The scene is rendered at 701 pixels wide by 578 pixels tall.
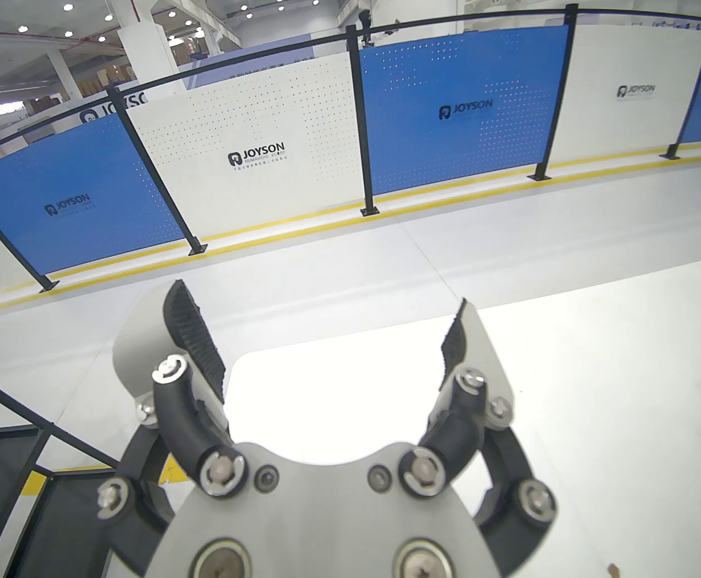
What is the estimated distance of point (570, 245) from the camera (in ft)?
5.008

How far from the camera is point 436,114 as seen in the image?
1.818 meters

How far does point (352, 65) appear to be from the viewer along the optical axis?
1.557 metres

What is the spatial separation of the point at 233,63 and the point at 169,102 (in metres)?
0.448

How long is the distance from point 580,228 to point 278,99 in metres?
1.998

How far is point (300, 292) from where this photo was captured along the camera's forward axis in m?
1.543

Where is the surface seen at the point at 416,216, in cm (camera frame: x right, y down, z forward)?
(47.7, -52.5, 196.8)

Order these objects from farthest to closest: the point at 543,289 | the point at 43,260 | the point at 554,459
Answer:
the point at 43,260, the point at 543,289, the point at 554,459

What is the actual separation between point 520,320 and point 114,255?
8.913 feet

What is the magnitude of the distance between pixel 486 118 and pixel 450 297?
1446mm

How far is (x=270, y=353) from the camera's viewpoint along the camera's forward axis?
1.471ft

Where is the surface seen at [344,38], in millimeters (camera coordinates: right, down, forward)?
(-32, -1447, 1475)

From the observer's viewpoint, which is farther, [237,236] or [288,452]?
[237,236]

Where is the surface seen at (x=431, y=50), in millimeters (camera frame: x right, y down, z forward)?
(496, -1454, 1586)

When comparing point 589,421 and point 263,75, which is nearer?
point 589,421

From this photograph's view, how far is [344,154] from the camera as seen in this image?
186.5 centimetres

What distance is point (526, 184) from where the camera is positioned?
2113 millimetres

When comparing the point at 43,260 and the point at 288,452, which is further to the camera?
the point at 43,260

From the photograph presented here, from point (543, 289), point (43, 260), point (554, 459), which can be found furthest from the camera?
point (43, 260)

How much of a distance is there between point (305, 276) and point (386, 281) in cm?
50.2

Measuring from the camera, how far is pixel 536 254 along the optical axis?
1.514 metres

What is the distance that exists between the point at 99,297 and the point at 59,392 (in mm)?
765

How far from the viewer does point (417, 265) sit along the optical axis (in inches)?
62.06
